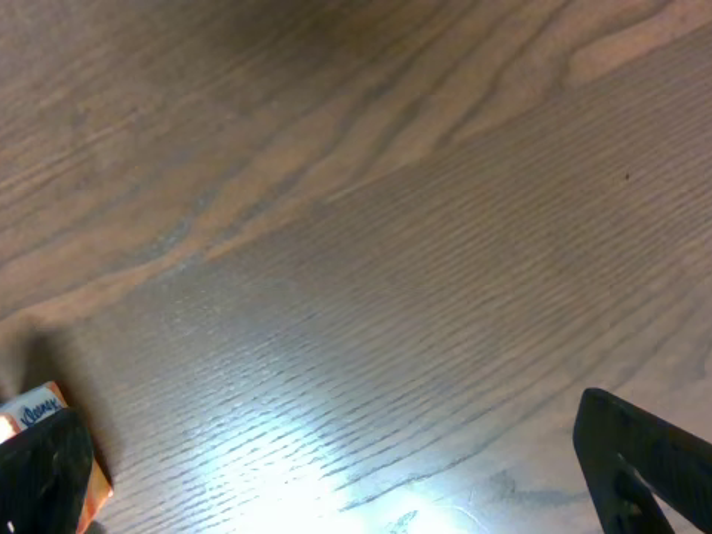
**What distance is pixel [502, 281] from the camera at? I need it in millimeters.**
Approximately 273 mm

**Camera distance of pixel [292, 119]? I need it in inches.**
Approximately 10.2 in

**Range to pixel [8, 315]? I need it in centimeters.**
Approximately 25.5 cm

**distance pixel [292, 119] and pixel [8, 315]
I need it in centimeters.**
Approximately 19.4 cm

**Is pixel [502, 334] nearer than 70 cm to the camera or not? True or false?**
True

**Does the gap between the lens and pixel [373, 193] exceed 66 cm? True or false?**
False

